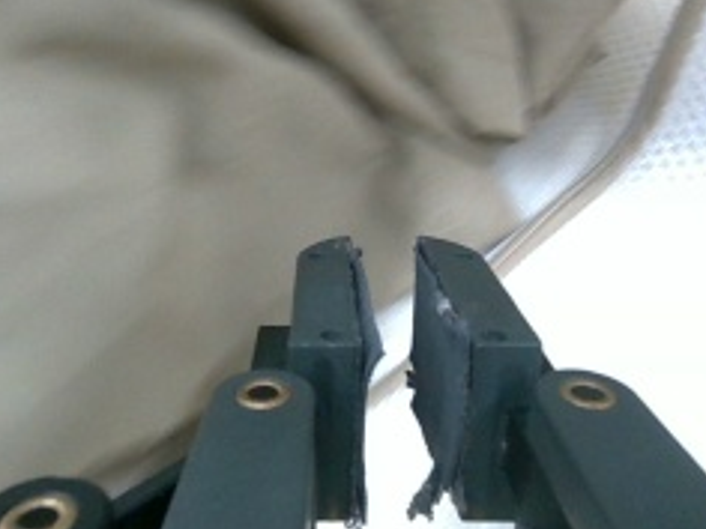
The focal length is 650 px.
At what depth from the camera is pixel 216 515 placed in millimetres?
52

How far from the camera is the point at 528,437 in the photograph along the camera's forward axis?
0.067 m

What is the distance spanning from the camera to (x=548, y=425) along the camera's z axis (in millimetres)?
64

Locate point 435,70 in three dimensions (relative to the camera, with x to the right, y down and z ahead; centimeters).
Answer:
(2.0, -4.9, 16.1)

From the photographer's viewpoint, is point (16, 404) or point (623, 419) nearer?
point (623, 419)

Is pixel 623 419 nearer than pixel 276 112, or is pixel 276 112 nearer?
pixel 623 419

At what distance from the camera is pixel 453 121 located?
16.8 centimetres

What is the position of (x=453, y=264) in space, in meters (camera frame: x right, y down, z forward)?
(0.014, 0.000, 0.095)

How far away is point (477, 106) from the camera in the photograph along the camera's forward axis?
16.8 cm

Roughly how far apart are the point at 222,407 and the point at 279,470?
11 mm

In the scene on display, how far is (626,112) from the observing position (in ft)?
0.625

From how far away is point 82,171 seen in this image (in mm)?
114

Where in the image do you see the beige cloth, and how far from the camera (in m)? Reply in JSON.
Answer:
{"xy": [70, 141], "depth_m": 0.114}

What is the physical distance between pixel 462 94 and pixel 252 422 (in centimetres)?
12.4

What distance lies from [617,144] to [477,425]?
0.140 meters

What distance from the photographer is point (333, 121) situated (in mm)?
144

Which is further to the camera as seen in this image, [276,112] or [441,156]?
[441,156]
